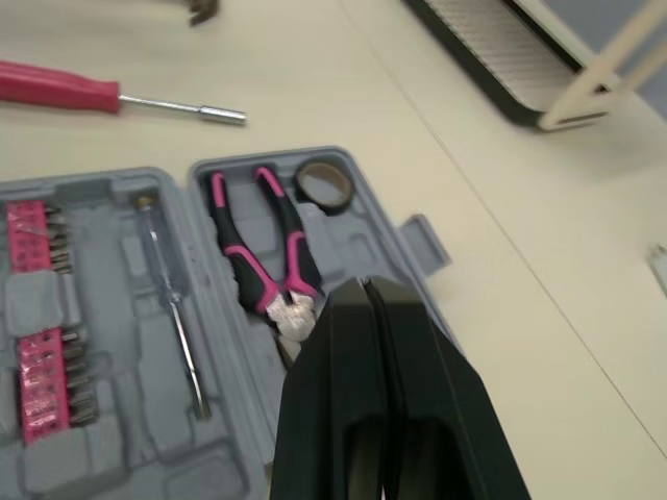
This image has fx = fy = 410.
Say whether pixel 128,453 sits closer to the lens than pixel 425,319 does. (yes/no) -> No
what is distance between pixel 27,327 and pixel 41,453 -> 0.055 metres
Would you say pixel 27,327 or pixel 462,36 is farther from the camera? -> Pixel 462,36
